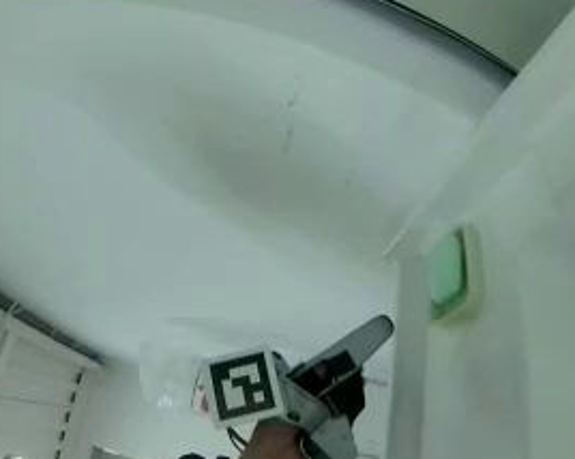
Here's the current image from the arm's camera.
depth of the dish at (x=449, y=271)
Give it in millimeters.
Estimated at 351 millimeters.

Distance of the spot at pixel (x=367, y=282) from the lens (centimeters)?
Around 65.5 centimeters.

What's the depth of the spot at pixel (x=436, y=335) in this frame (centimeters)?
The camera is 36.4 centimeters from the spot at pixel (x=436, y=335).

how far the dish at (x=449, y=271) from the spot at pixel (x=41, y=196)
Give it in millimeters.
Approximately 824 millimeters.

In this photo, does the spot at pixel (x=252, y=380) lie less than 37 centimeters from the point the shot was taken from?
yep

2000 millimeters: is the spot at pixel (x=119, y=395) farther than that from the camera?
yep

